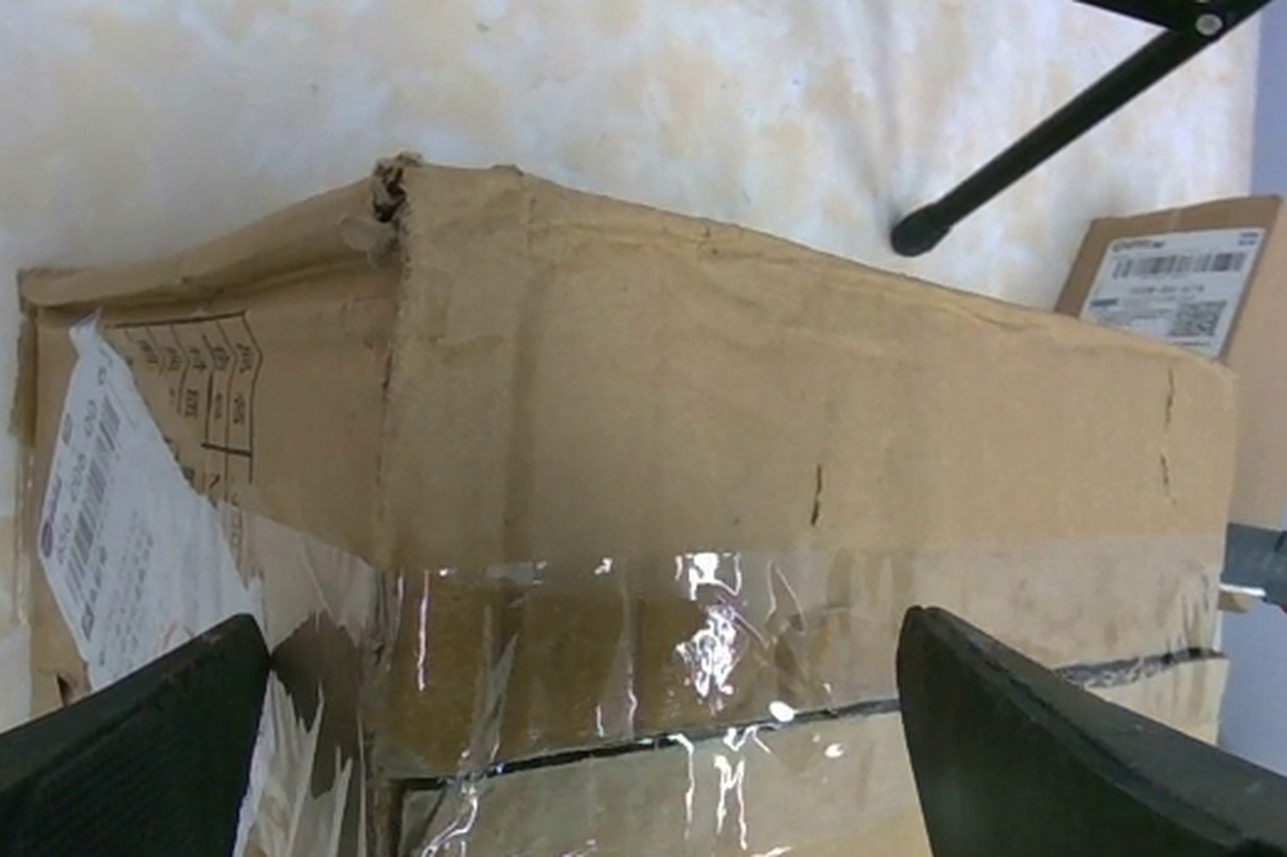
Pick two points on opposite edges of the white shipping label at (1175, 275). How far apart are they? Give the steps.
Real span ~ 7.5 cm
Edge pixels: (1105, 255), (1243, 295)
Apparent span = sqrt((1243 - 1105)**2 + (295 - 255)**2) = 144 px
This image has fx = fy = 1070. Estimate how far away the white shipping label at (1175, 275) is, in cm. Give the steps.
Depth = focal length * real span / apparent span = 1070 * 7.5 / 144 = 55.7 cm
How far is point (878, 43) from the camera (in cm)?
46.1
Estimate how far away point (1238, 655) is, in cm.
80.6
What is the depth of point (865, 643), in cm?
17.9
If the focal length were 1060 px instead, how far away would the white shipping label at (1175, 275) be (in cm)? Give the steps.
Depth = focal length * real span / apparent span = 1060 * 7.5 / 144 = 55.2 cm
